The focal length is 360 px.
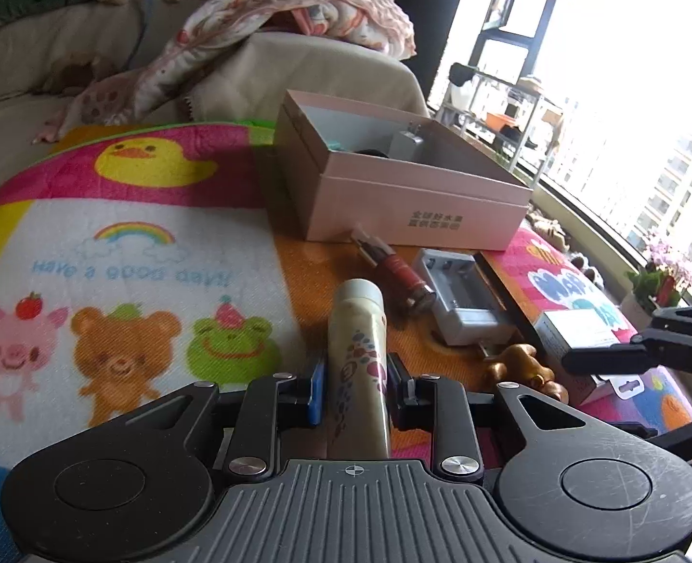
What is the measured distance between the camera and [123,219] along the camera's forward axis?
0.677 feet

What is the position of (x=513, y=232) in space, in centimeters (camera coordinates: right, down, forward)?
(15.4, -4.5, 30.5)

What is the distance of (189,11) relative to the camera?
704mm

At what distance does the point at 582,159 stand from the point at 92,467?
266.6cm

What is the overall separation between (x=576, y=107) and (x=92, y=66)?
264.7 cm

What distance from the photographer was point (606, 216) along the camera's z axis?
1.86 metres

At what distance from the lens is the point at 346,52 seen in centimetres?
41.5

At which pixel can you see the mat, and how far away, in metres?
(111,264), 0.174 metres

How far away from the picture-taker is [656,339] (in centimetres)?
13.4

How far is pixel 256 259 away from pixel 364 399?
13.5cm

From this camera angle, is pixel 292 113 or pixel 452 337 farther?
pixel 292 113

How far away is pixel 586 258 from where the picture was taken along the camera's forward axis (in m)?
1.62

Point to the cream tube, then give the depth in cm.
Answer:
(358, 366), 12.1 cm

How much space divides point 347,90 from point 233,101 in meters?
0.15

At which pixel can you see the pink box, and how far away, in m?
(400, 207), 0.248 m

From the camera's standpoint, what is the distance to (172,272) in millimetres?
187

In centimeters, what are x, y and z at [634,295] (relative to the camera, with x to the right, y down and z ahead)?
(133.1, 7.0, 127.3)

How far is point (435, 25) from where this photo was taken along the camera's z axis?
2.716 ft

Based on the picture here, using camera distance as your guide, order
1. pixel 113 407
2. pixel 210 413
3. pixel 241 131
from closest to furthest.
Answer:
pixel 210 413 → pixel 113 407 → pixel 241 131

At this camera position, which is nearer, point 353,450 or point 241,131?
point 353,450
